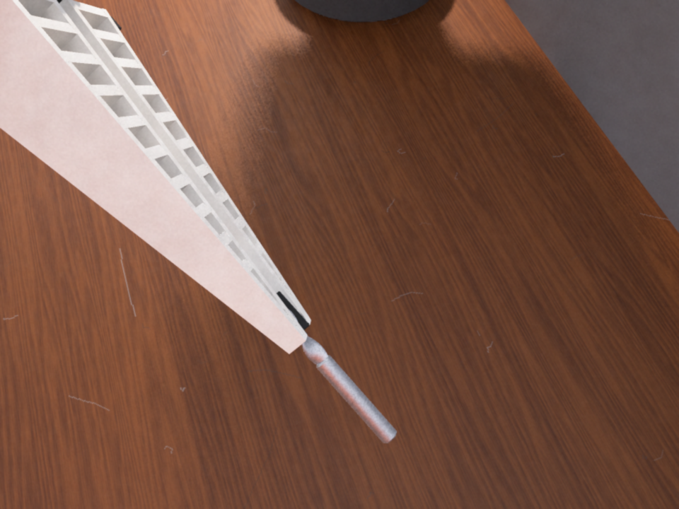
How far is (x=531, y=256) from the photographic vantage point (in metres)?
0.451

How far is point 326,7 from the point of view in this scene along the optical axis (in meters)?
0.562

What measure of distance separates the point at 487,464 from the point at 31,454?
243mm

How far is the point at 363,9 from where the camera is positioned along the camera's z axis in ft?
1.825

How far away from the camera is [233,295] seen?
19.9 centimetres

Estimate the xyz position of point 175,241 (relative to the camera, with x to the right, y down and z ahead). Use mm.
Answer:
(-43, -3, 191)

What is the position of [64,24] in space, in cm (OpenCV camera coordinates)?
(-7.1, -6.0, 18.7)

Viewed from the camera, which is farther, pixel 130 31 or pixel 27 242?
pixel 130 31

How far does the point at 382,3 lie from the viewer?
0.554 m

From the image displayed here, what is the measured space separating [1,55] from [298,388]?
27.1 cm

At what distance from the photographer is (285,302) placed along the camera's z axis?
0.716 ft

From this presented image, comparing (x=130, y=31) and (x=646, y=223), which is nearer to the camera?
(x=646, y=223)

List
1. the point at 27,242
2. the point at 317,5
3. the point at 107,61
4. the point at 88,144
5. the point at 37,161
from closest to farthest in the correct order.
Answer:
the point at 88,144, the point at 107,61, the point at 27,242, the point at 37,161, the point at 317,5

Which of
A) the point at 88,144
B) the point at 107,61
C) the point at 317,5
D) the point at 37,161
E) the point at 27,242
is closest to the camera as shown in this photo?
the point at 88,144

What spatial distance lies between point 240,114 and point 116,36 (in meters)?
0.295

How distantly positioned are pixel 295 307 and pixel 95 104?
0.271ft

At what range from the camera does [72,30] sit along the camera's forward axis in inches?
7.47

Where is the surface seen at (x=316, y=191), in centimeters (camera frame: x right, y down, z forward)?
(-1.5, -4.2, 48.0)

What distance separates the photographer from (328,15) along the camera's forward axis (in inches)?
22.36

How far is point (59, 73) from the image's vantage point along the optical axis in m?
0.171

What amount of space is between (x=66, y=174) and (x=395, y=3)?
42.9cm

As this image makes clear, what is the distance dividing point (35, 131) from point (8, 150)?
36.3cm

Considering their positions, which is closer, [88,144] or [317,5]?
[88,144]
